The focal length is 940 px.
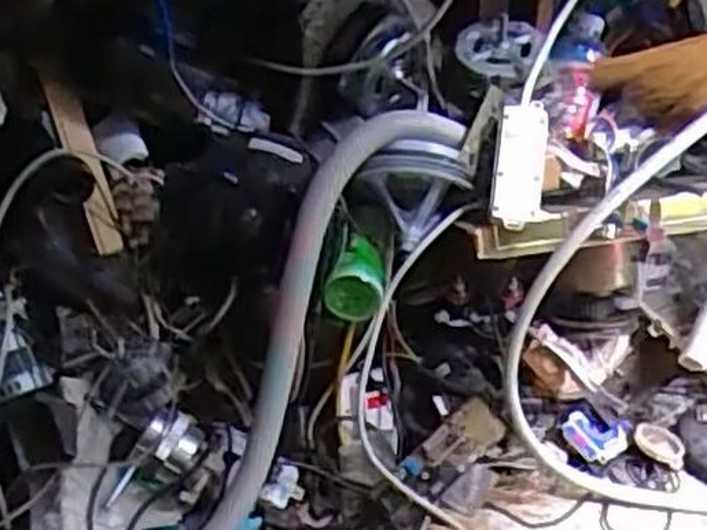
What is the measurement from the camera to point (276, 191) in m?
1.08

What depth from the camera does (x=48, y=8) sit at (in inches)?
39.58

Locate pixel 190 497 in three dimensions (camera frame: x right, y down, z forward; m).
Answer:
(-0.187, 0.267, 1.068)

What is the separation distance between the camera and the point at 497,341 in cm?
114.0

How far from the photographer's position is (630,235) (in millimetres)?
1047

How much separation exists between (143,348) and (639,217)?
0.60 m

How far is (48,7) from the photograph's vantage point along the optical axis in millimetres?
1002

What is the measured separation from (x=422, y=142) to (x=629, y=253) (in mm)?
303

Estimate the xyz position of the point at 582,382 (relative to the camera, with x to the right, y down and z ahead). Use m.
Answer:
(0.283, 0.145, 1.151)

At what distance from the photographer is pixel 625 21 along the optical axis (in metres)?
1.18

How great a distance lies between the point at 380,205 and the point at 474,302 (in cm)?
18.5

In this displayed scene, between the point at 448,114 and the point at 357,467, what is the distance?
43.6cm

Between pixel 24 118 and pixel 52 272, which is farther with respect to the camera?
pixel 52 272

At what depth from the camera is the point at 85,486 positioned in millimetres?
1043

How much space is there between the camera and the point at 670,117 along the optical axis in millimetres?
1146

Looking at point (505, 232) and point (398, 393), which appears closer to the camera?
point (505, 232)

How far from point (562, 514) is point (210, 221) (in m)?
0.55

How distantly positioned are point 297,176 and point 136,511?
427 mm

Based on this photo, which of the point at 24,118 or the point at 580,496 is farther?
the point at 580,496

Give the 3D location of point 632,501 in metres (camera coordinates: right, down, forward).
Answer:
(0.334, 0.284, 1.114)

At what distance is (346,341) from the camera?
113.8cm
